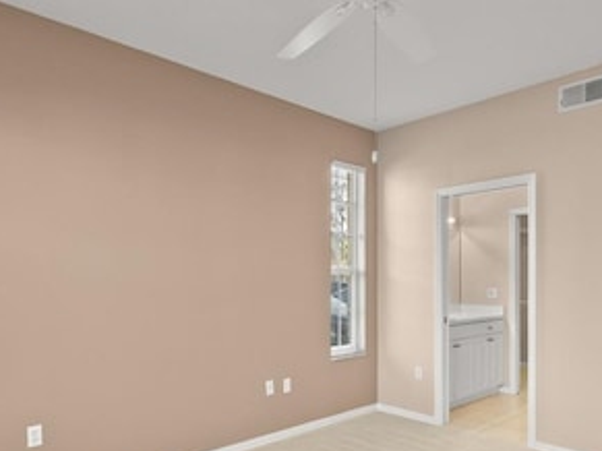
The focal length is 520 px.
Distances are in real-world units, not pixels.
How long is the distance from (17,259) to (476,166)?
3.56m

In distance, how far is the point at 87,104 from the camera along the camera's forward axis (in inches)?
135

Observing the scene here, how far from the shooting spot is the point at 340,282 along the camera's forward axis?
16.7 feet

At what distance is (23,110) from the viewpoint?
316 centimetres

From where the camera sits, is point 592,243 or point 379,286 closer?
point 592,243

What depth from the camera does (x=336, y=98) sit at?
4.53 meters

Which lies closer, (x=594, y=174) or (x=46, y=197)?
(x=46, y=197)

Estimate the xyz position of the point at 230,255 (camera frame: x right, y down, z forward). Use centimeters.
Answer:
(-54, 26, 407)

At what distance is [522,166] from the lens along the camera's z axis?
4200mm

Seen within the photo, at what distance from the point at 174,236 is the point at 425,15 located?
216cm

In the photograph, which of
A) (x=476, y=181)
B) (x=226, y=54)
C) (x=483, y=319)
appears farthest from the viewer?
(x=483, y=319)

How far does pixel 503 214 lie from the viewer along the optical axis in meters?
6.31

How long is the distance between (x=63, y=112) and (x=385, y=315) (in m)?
3.36

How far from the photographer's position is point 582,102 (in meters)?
3.88

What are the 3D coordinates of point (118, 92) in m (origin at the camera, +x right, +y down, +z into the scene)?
(-1.17, -0.83, 3.57)

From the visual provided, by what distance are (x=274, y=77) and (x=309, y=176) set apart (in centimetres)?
97

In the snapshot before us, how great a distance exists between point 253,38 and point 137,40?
753 mm

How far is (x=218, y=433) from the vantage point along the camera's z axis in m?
3.81

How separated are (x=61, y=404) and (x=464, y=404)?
4.00 metres

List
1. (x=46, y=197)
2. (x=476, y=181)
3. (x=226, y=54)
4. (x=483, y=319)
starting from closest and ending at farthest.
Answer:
(x=46, y=197) < (x=226, y=54) < (x=476, y=181) < (x=483, y=319)

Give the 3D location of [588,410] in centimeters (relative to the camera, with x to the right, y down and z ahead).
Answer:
(212, 137, 358)

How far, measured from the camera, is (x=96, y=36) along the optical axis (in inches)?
138

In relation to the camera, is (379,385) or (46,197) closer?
(46,197)
